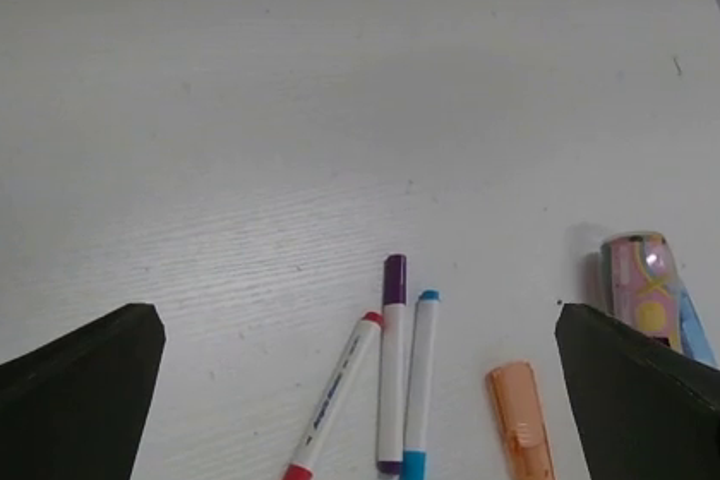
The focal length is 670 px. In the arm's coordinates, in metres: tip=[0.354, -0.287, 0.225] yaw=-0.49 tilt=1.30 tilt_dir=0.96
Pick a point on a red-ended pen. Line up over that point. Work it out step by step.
Red-ended pen: pixel (369, 328)
Where the gripper would land: (202, 427)
Offset right in the image ≈ 0.085 m
Offset up in the image ≈ 0.055 m
Image right, in the arm's axes = (cos(yaw), sin(yaw)) = (cos(-0.49), sin(-0.49)) = (0.882, -0.471)
Image up, in the arm's axes = (-sin(yaw), cos(yaw)) = (0.471, 0.882)
Move = offset right × image right + offset up × image up = 0.085 × (0.882, -0.471) + 0.055 × (0.471, 0.882) = (0.101, 0.008) m
Goal = tip + move = (0.354, -0.287) + (0.101, 0.008) = (0.455, -0.279) m
Distance to move = √(0.101² + 0.008²) = 0.101 m
Already lined up (within 0.02 m)? 0.101 ≥ 0.02, so no
